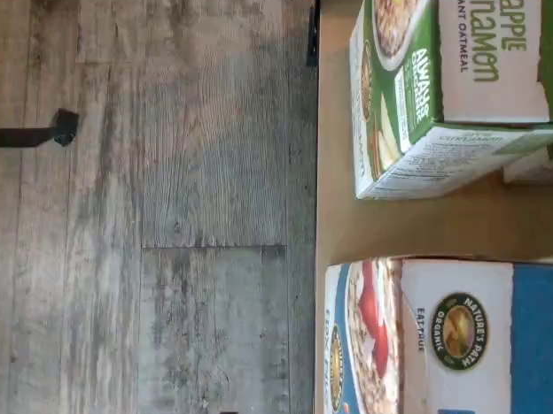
Prompt: If I'm looking through this camera, how far away is the surface at (x=387, y=364)? Reply in plain English.
Response: I'd say 21.7 cm.

Prompt: Based on this photo, what's the distance between the surface at (x=302, y=20) and the surface at (x=387, y=364)? Reply in plain English.
Response: approx 38.8 cm

Prompt: The surface at (x=305, y=26) to the surface at (x=343, y=180), how far? Reply in plain English.
Response: Looks like 18.8 cm.

Prompt: what is distance of the surface at (x=305, y=26) to the camera
Reply in plain English.
Response: Maybe 51.8 cm.

Prompt: Roughly how much farther back than the surface at (x=343, y=180) is the surface at (x=19, y=215)? Reply in plain English.
Response: by 9.0 cm

